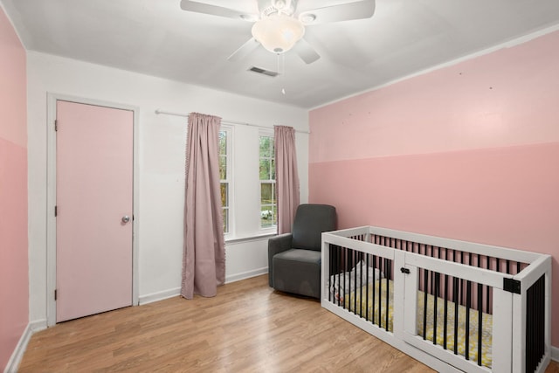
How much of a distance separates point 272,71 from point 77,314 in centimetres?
309

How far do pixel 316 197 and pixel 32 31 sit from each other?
350 cm

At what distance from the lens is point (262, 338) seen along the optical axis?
7.19 ft

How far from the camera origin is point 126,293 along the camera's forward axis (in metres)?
2.73

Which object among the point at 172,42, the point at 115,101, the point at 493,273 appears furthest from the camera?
the point at 115,101

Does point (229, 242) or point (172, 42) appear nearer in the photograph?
point (172, 42)

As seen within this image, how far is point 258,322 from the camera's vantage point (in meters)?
2.44

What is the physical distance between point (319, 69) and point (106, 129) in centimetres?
226

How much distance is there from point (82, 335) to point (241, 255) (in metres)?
1.79

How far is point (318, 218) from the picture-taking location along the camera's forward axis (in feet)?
11.4

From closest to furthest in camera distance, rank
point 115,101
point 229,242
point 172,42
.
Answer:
point 172,42 → point 115,101 → point 229,242

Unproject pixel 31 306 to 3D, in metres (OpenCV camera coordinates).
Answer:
(-2.18, 1.05, 2.28)

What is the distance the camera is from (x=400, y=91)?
116 inches

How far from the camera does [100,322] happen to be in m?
2.44

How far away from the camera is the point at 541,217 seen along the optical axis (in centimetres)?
201

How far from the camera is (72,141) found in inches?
97.1

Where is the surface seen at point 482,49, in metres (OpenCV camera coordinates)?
(1.80, -1.21, 2.29)

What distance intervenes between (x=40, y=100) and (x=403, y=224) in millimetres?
3784

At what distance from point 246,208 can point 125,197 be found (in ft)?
4.85

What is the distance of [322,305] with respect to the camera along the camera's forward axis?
2.75 metres

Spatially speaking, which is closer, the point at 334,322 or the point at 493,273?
the point at 493,273

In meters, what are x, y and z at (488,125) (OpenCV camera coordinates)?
(1.85, -0.54, 2.29)
